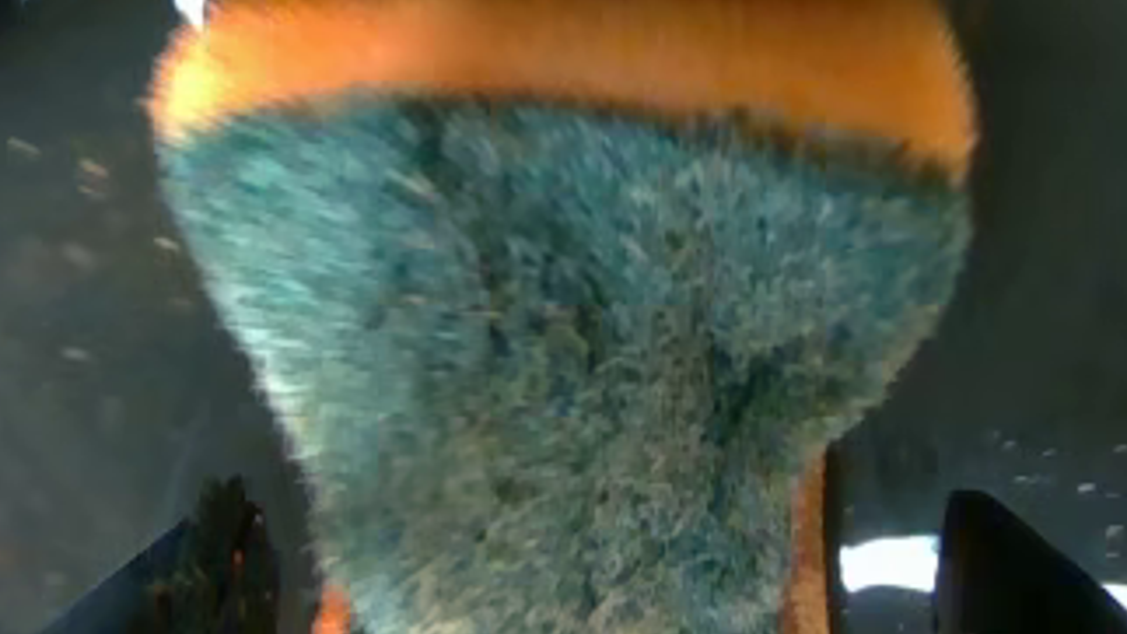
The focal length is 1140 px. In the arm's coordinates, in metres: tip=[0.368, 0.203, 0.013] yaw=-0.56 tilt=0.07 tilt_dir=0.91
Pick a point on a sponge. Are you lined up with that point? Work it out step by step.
Sponge: pixel (568, 173)
Where the gripper would land: (592, 556)
Offset right in the picture ≈ -0.002 m
Offset up in the picture ≈ 0.039 m
Picture right, in the arm's axes = (cos(yaw), sin(yaw)) = (cos(-0.56), sin(-0.56)) = (0.847, -0.531)
Picture up, in the arm's axes = (-sin(yaw), cos(yaw)) = (0.531, 0.847)
Move = offset right * picture right + offset up * picture up = -0.002 * (0.847, -0.531) + 0.039 * (0.531, 0.847) = (0.019, 0.034) m
Target = tip + move = (0.368, 0.203) + (0.019, 0.034) = (0.387, 0.237) m
Length of the move = sqrt(0.019^2 + 0.034^2) = 0.039 m
Lined up (within 0.02 m)? 0.039 >= 0.02, so no
